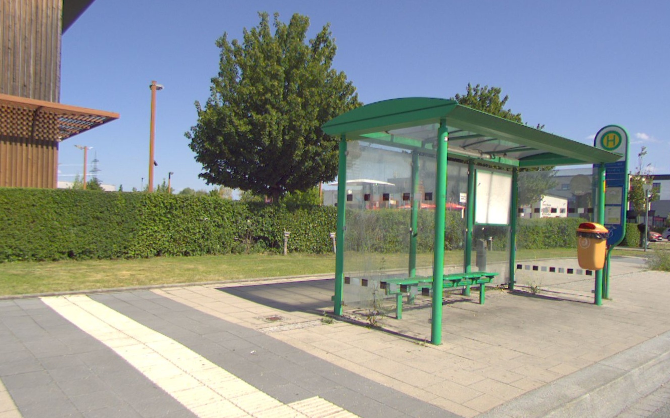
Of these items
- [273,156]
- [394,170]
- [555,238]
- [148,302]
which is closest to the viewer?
[148,302]

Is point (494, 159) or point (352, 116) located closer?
point (352, 116)

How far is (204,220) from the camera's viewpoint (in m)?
12.0

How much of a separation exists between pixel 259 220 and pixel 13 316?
8.27m

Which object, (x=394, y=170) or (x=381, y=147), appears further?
(x=394, y=170)

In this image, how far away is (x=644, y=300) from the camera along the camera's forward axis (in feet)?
29.0

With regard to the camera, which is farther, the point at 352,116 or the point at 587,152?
the point at 587,152

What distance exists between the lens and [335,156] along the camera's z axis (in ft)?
43.7

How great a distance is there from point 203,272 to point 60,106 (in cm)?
864

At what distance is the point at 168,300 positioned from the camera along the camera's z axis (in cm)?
659

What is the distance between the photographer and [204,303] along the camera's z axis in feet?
21.6

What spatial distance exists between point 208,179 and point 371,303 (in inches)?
324

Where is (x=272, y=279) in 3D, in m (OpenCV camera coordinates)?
(-1.13, 1.21, 8.89)

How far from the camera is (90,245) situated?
10.2 meters

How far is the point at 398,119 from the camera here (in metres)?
5.67

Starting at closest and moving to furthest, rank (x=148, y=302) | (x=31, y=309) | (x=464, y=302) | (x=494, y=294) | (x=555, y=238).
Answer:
1. (x=31, y=309)
2. (x=148, y=302)
3. (x=464, y=302)
4. (x=494, y=294)
5. (x=555, y=238)

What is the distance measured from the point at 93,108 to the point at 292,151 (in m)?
6.97

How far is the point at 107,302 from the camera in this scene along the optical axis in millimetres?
6303

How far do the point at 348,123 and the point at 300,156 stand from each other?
6657 mm

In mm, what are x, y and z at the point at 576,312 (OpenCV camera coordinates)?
(3445, 1434, 7344)

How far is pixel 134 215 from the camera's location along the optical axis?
35.6 ft

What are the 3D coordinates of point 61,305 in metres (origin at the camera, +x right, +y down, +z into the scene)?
(-3.37, 1.15, 5.98)

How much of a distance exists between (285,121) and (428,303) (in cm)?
631
